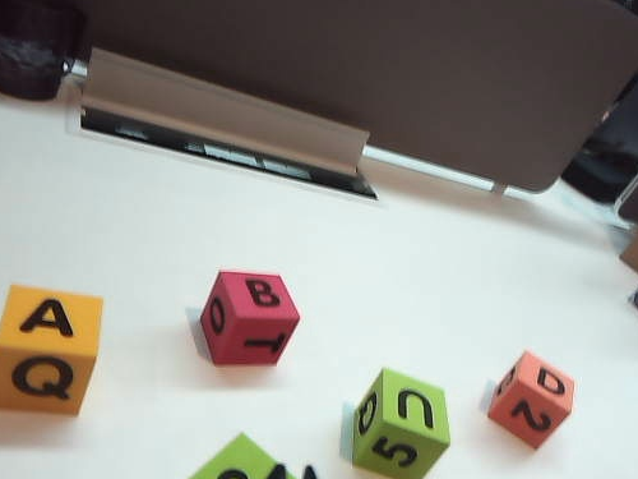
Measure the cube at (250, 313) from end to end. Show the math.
Physical span ~ 6.6 cm
Endpoints: (250, 273), (250, 363)
Span in the image = 363 - 273 = 90 px
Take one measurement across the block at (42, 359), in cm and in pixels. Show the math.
Physical span ~ 6.7 cm
Endpoints: (35, 409), (53, 290)
Span in the image = sqrt((53 - 35)**2 + (409 - 290)**2) = 120 px
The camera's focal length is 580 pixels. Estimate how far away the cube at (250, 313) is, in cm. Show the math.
Distance = focal length * physical span / span in the image = 580 * 6.6 / 90 = 42.5 cm
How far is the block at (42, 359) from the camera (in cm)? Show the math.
Distance = focal length * physical span / span in the image = 580 * 6.7 / 120 = 32.4 cm
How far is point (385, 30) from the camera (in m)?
0.775
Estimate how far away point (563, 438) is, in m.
0.533
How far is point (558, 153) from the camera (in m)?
1.017
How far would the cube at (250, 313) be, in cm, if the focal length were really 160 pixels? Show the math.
Distance = focal length * physical span / span in the image = 160 * 6.6 / 90 = 11.7 cm
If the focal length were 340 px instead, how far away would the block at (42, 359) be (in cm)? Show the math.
Distance = focal length * physical span / span in the image = 340 * 6.7 / 120 = 19.0 cm
